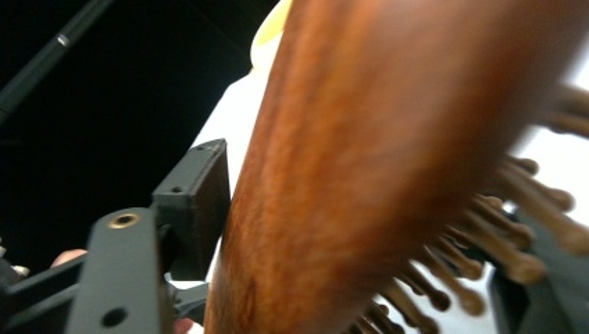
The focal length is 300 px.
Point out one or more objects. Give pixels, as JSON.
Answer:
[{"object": "bristles", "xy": [513, 256]}]

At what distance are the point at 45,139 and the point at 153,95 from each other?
364 mm

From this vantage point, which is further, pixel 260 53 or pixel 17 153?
pixel 17 153

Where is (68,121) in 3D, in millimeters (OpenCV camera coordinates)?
(-734, -146, 976)

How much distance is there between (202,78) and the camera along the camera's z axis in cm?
123.4

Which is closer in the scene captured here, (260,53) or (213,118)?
(260,53)

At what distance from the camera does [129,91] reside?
3.512ft

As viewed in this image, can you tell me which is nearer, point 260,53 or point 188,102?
point 260,53

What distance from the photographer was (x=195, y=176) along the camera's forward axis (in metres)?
0.082

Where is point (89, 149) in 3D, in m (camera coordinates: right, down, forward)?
(-0.697, -0.058, 1.022)

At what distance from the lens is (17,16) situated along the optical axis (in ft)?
2.873

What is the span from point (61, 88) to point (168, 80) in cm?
33.8

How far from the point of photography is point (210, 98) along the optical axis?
4.130 feet

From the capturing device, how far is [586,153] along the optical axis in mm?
132

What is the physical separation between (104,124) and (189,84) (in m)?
0.342

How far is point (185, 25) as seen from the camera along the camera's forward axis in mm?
1189

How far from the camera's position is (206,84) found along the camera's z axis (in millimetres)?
1246

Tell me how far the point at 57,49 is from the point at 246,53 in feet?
2.296
